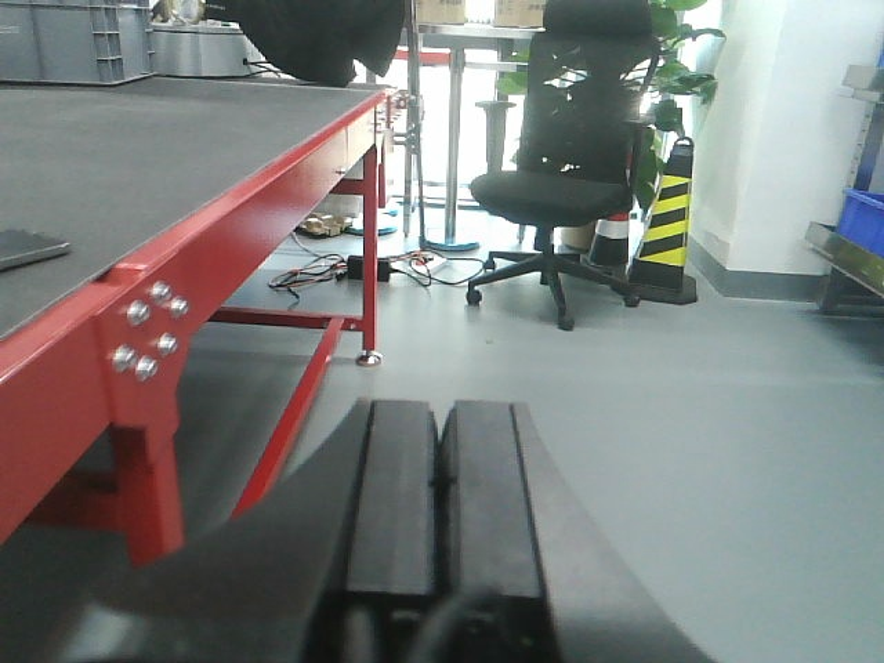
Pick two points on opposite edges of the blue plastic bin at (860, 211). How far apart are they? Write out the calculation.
Actual span ≈ 17.2 cm
Opposite edges: (860, 191), (860, 245)
Apparent span = 245 - 191 = 54 px
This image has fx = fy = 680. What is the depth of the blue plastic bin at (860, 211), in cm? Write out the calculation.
Distance from the camera = focal length * actual span / apparent span = 680 * 17.2 / 54 = 216.6 cm
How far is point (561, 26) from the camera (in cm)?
254.4
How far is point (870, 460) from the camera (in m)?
1.656
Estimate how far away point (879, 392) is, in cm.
197.0
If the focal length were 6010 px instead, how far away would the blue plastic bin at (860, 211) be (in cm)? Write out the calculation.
Distance from the camera = focal length * actual span / apparent span = 6010 * 17.2 / 54 = 1914.3 cm
